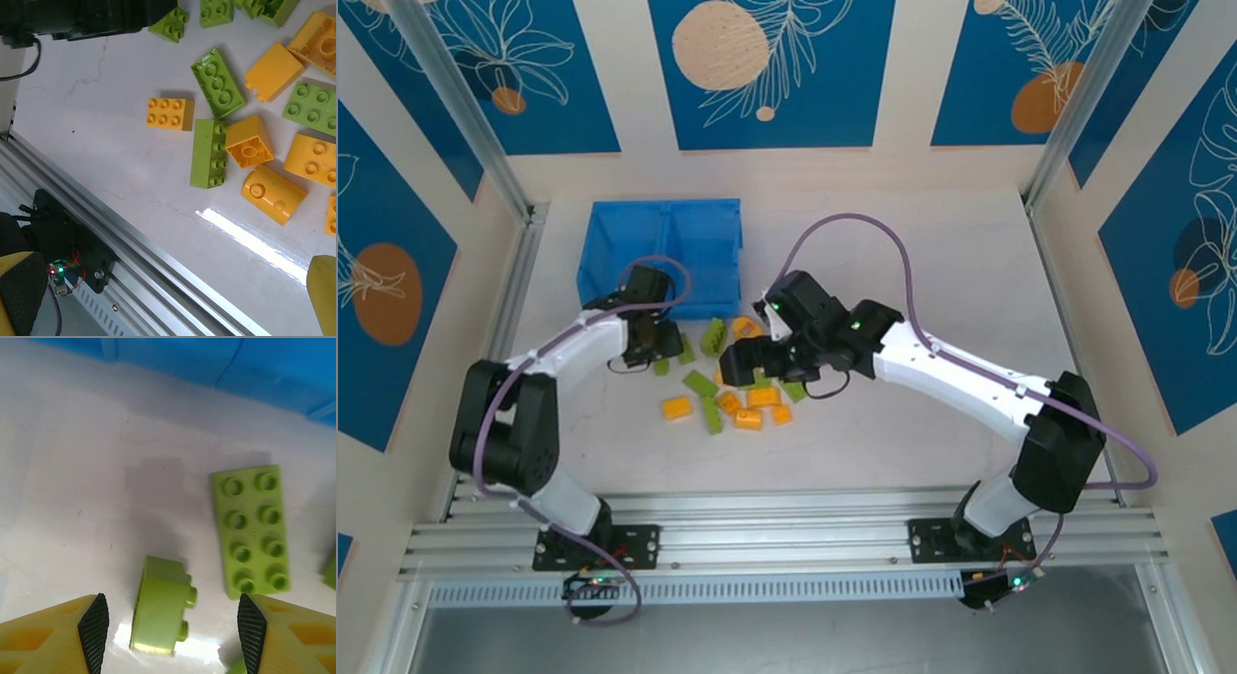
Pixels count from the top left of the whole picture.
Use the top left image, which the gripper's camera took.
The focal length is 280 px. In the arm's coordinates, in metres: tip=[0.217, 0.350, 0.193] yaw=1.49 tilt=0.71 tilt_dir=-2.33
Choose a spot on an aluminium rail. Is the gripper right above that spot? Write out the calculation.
Aluminium rail: at (159, 259)
Going straight down, the gripper lands at: (281, 203)
Error right in the image ≈ -0.149 m
Error up in the image ≈ -0.089 m
Image right, in the arm's axes = (cos(yaw), sin(yaw)) = (cos(1.49), sin(1.49)) = (0.081, 0.997)
Image up, in the arm's axes = (-sin(yaw), cos(yaw)) = (-0.997, 0.081)
Move = error right × image right + error up × image up = -0.149 × (0.081, 0.997) + (-0.089) × (-0.997, 0.081) = (0.077, -0.156) m
Target = tip + move = (0.217, 0.350) + (0.077, -0.156) = (0.294, 0.194) m
Distance to move = √(0.077² + (-0.156)²) = 0.174 m
Lined up (within 0.02 m)? 0.174 ≥ 0.02, so no
